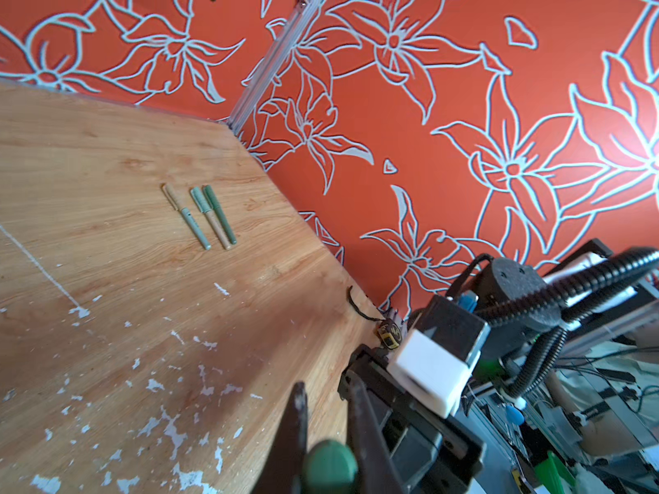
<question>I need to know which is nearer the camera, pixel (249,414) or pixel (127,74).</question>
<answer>pixel (249,414)</answer>
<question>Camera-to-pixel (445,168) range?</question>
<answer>698 millimeters</answer>
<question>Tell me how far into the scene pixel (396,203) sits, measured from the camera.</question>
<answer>763 millimeters</answer>
